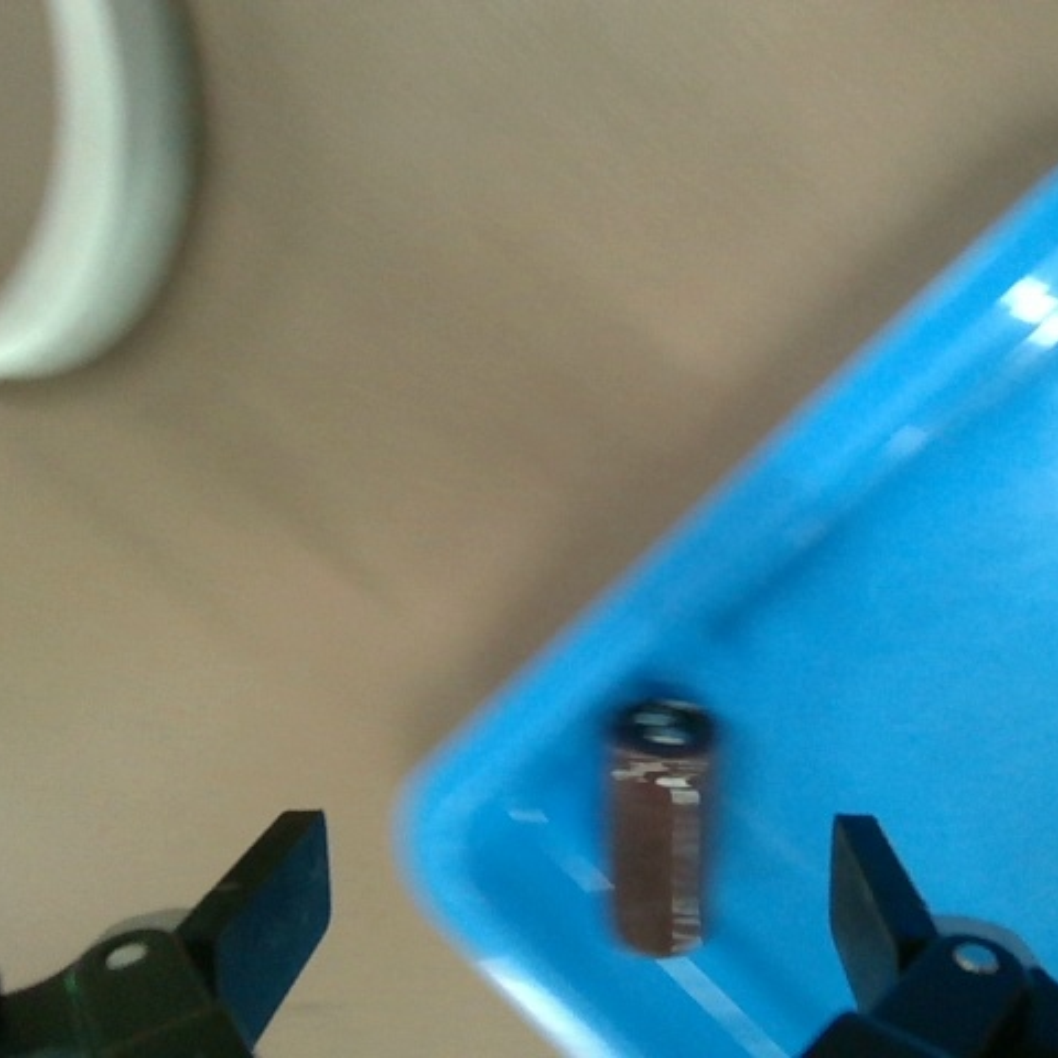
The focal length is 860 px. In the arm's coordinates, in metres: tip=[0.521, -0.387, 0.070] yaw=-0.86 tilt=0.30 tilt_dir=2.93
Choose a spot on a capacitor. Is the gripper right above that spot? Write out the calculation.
Capacitor: pixel (660, 827)
Where the gripper would land: (624, 768)
Offset right in the image ≈ 0.009 m
Offset up in the image ≈ -0.014 m
Image right, in the arm's axes = (cos(yaw), sin(yaw)) = (cos(-0.86), sin(-0.86)) = (0.652, -0.758)
Image up, in the arm's axes = (-sin(yaw), cos(yaw)) = (0.758, 0.652)
Move = offset right × image right + offset up × image up = 0.009 × (0.652, -0.758) + (-0.014) × (0.758, 0.652) = (-0.005, -0.016) m
New position = tip + move = (0.521, -0.387) + (-0.005, -0.016) = (0.516, -0.403) m
Distance to move = √((-0.005)² + (-0.016)²) = 0.017 m
Lined up (within 0.02 m)? 0.017 < 0.02, so yes
